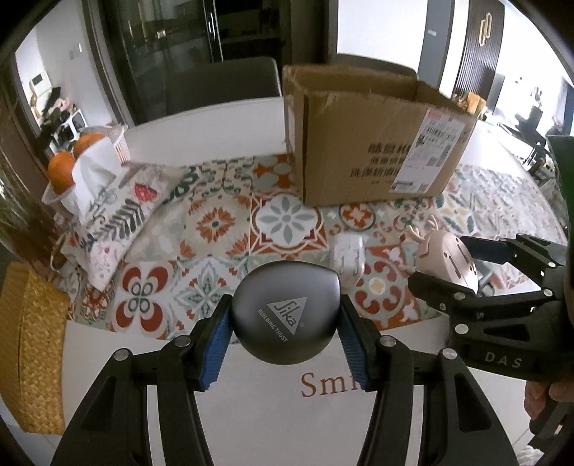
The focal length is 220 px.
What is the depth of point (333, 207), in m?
0.29
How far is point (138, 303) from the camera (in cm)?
22.2
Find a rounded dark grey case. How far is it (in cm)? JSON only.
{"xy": [285, 312], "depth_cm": 9.8}
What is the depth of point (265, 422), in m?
0.16
